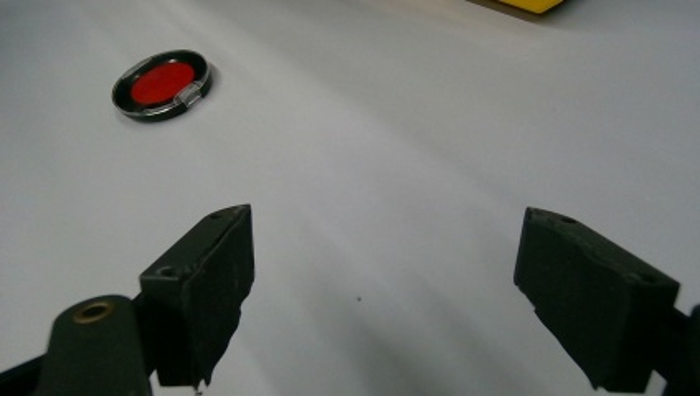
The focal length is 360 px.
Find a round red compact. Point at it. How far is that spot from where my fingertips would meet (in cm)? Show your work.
Where the fingertips would meet: pixel (377, 218), depth: about 11.2 cm
Round red compact: pixel (159, 88), depth: about 22.4 cm
Ahead = object depth - fingertip depth = 22.4 - 11.2 = 11.2 cm
Right of the fingertips: about -12.8 cm
Down from the fingertips: about -7.5 cm
Straight-line distance = sqrt(ahead^2 + right^2 + down^2) = sqrt(11.2^2 + (-12.8)^2 + (-7.5)^2) = 18.6 cm
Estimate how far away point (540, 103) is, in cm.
17.7
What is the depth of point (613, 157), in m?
0.153
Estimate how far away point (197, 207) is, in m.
0.173
